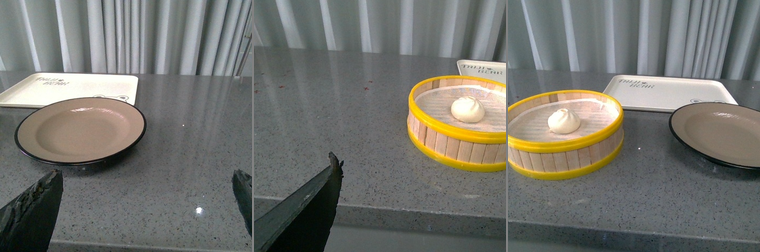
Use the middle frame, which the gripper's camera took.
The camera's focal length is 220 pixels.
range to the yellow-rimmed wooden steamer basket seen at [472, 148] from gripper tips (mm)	207
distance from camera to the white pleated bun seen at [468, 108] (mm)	364
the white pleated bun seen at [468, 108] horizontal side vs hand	right
